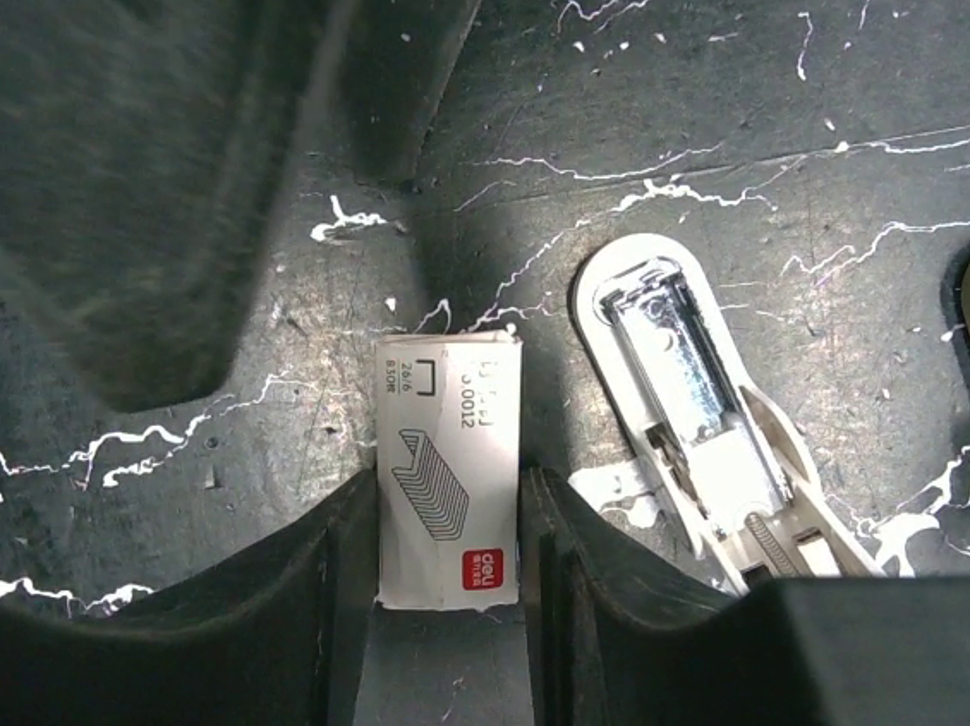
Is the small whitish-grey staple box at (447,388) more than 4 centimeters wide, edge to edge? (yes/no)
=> No.
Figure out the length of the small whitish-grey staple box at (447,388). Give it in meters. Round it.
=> Around 0.05 meters.
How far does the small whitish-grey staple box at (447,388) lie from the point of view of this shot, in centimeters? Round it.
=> Around 13 centimeters.
